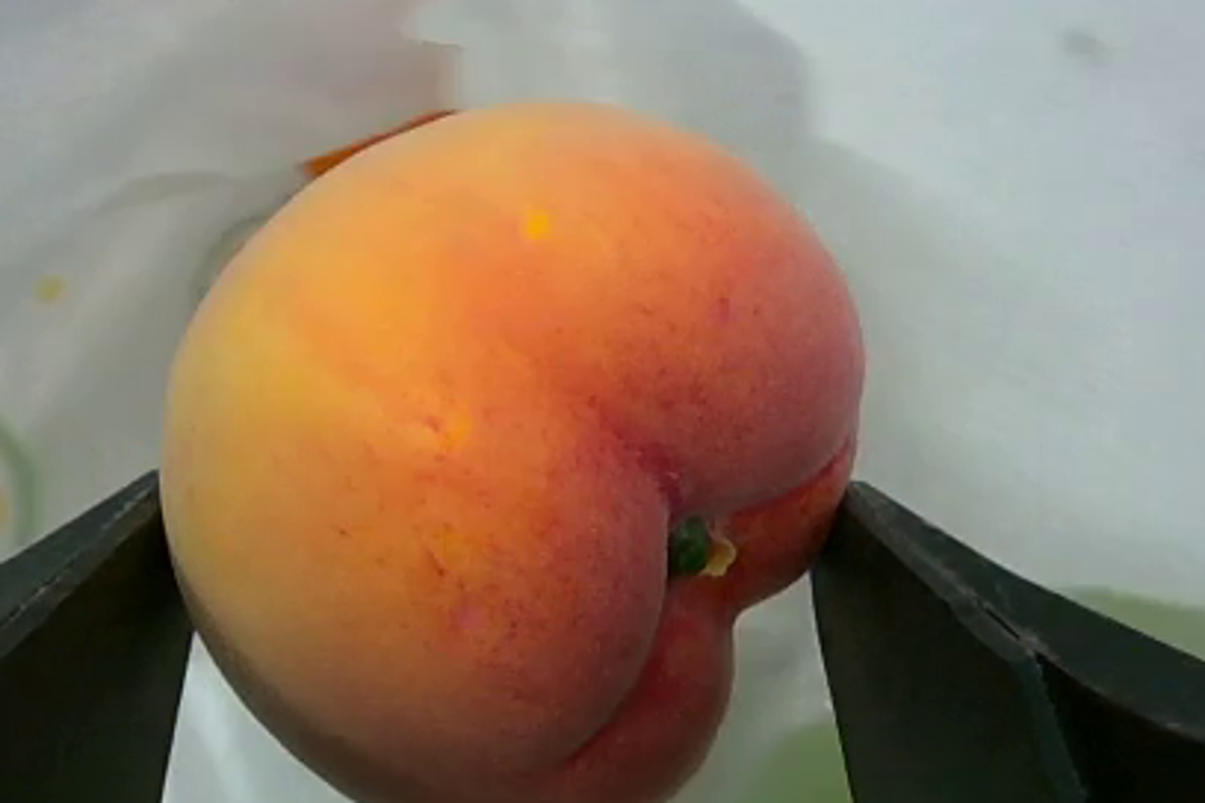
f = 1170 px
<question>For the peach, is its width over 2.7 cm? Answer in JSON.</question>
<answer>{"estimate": true}</answer>
